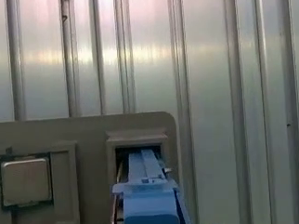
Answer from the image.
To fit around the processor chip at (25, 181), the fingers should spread 32 mm.
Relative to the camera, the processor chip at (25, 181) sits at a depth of 251 mm.
